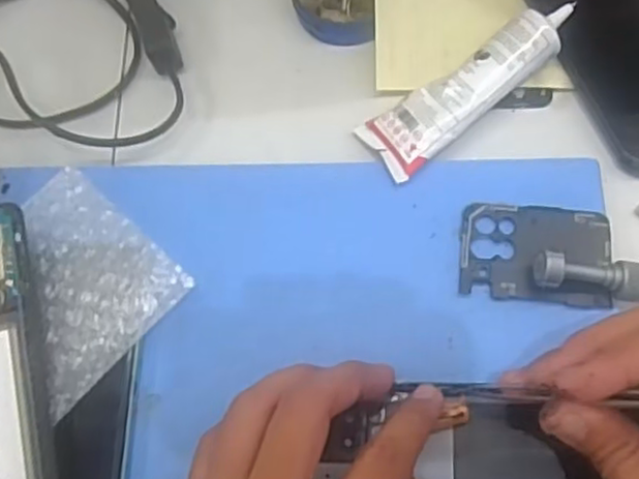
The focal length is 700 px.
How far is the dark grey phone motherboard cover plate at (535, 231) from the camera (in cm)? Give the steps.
Edge pixels: (459, 247), (612, 262)
True size: about 7.4 cm
Size in pixels = sqrt((612 - 459)^2 + (262 - 247)^2) = 154 px
Distance = focal length * true size / size in pixels = 700 * 7.4 / 154 = 33.6 cm
